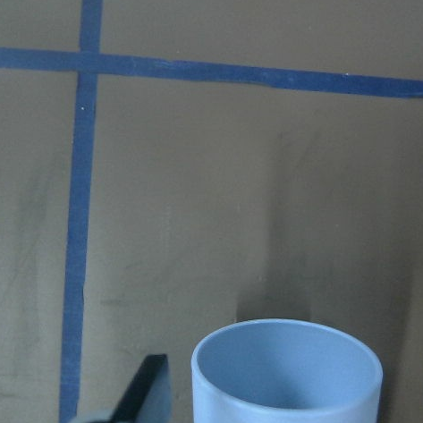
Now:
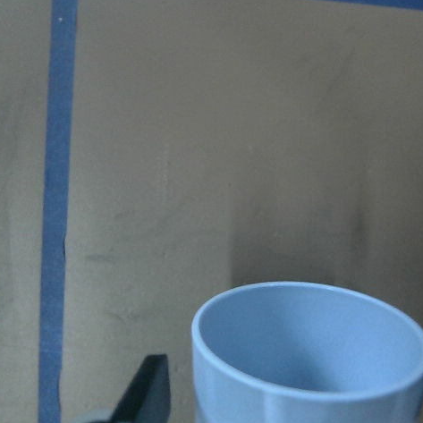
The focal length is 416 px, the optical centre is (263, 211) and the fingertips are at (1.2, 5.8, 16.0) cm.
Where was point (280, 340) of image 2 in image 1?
[266, 369]
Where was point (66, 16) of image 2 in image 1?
[87, 106]
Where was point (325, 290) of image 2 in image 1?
[301, 325]
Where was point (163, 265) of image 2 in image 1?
[166, 307]
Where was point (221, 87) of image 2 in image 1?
[213, 159]
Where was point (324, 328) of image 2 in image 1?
[302, 358]
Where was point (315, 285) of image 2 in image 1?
[292, 321]
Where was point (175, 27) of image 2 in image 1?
[176, 112]
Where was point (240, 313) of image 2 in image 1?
[232, 347]
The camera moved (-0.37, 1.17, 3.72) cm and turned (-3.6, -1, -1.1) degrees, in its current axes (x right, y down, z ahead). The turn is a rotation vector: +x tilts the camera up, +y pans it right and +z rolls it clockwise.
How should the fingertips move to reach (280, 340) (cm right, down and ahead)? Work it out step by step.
In image 1: (266, 369)
Lens distortion: small
Corrected for the turn = (266, 369) rotated by (3.6, 1, 1.1) degrees = (270, 340)
Disparity in x = 270 − 280 = -10 px
Pixels from centre = 270 − 263 = 7 px
Depth = (focal length × move right − pixels from centre × move ahead) / disparity = (416 × (-0.37) − 7 × 3.72) / (-10) = (-153.92 − 26.04) / (-10) = -179.96 / (-10) = 18.0 cm
Right of the camera = (x − centre x) × depth / focal length = (280 − 263) × 18.0 / 416 = 0.7 cm
Down from the camera = (y − centre y) × depth / focal length = (340 − 211) × 18.0 / 416 = 5.6 cm
From the fingertips = (right, down, depth) − fingertips = (0.7, 5.6, 18.0) − (1.2, 5.8, 16.0) = (-0.5, -0.2, 2.0) cm
Between the fingers? no
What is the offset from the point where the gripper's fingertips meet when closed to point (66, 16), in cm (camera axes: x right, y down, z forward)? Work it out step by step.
In image 1: (87, 106)
Lens distortion: small
Corrected for the turn = (87, 106) rotated by (3.6, 1, 1.1) degrees = (95, 75)
Disparity in y = 75 − 16 = 59 px
Pixels from centre = 75 − 211 = -136 px
Depth = (focal length × move down − pixels from centre × move ahead) / disparity = (416 × 1.17 − (-136) × 3.72) / 59 = (486.72 − (-505.92)) / 59 = 992.64 / 59 = 16.8 cm
Right of the camera = (x − centre x) × depth / focal length = (66 − 263) × 16.8 / 416 = -8.0 cm
Down from the camera = (y − centre y) × depth / focal length = (16 − 211) × 16.8 / 416 = -7.9 cm
From the fingertips = (right, down, depth) − fingertips = (-8.0, -7.9, 16.8) − (1.2, 5.8, 16.0) = (-9.2, -13.7, 0.8) cm
Between the fingers? no
